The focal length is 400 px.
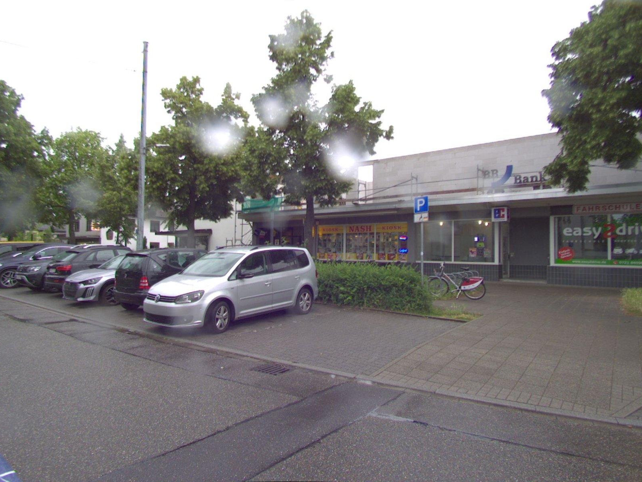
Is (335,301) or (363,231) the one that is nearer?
(335,301)

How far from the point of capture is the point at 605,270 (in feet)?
54.8

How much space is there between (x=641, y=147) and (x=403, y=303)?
30.8ft

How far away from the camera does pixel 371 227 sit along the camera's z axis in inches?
906

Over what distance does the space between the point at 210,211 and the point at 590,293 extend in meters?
19.2

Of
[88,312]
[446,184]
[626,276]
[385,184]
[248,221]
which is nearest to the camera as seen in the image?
[88,312]

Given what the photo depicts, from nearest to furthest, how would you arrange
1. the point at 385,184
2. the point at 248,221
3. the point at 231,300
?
1. the point at 231,300
2. the point at 385,184
3. the point at 248,221

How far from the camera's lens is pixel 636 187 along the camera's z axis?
15.1 metres

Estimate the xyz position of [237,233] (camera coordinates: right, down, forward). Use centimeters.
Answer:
(-729, -63, 3437)

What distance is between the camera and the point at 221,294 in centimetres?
746

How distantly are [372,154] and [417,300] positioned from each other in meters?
9.70

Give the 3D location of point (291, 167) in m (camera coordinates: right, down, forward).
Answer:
(-1.40, -3.35, 18.79)

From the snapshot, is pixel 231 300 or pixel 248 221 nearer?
pixel 231 300

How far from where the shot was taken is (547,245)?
19.3 m

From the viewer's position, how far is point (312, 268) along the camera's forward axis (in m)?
9.90

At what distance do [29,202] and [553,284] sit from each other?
34.5m

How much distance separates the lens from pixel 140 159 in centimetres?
1947

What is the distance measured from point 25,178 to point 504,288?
35.3 meters

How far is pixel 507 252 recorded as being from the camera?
2008 cm

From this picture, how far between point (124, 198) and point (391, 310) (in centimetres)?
2521

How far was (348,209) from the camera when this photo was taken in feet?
72.3

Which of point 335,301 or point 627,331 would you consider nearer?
point 627,331

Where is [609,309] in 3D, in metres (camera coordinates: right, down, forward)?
(7.33, 1.70, 10.82)
